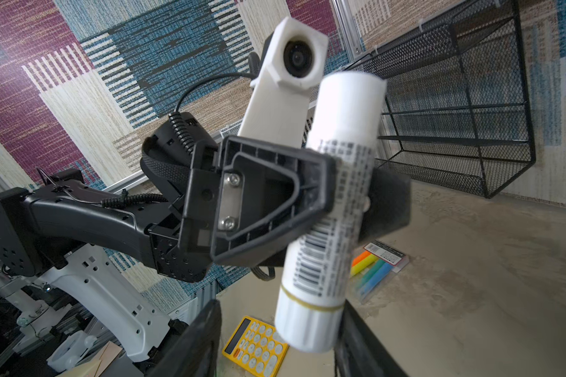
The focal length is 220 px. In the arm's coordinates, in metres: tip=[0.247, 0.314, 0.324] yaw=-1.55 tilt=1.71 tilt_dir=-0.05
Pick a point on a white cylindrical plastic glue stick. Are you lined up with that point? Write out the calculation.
White cylindrical plastic glue stick: pixel (350, 100)
Going straight down, the gripper lands: below the picture
Offset right in the picture ≈ 0.056 m
Offset up in the picture ≈ 0.002 m
Picture right, in the arm's axes = (cos(yaw), sin(yaw)) = (cos(-1.55), sin(-1.55)) = (0.021, -1.000)
Picture up, in the arm's axes = (-sin(yaw), cos(yaw)) = (1.000, 0.021)
Move = offset right × picture right + offset up × picture up = 0.056 × (0.021, -1.000) + 0.002 × (1.000, 0.021) = (0.003, -0.056) m
Target = tip + move = (0.247, 0.314) + (0.003, -0.056) = (0.250, 0.258) m
Distance to move = √(0.003² + (-0.056)²) = 0.056 m
Lined up (within 0.02 m)? 0.056 ≥ 0.02, so no
